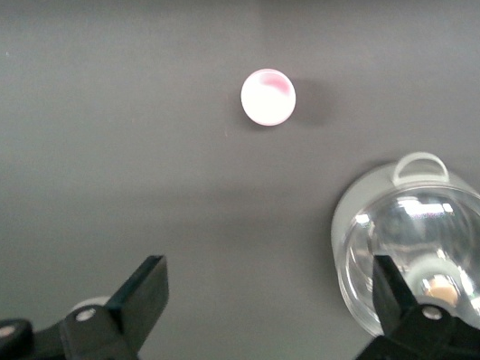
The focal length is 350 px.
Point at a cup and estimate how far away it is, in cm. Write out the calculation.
Pixel: (268, 96)
Edges: (268, 69), (268, 126)
Span in pixels = 126 - 69 = 57 px
True span ≈ 8.6 cm
Distance from the camera = focal length × true span / span in pixels = 350 × 8.6 / 57 = 52.8 cm
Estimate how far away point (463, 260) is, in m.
0.548
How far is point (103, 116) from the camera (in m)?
0.606
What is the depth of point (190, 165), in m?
0.609
